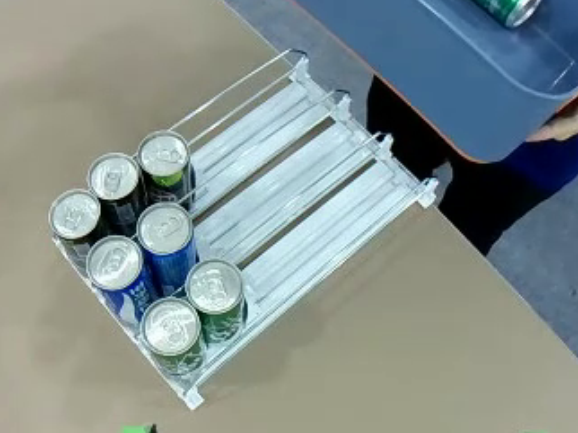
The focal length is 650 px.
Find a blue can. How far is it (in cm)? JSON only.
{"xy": [164, 223], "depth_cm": 57.4}
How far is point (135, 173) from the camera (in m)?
0.60
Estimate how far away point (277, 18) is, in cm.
193.8
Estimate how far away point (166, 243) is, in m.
0.57
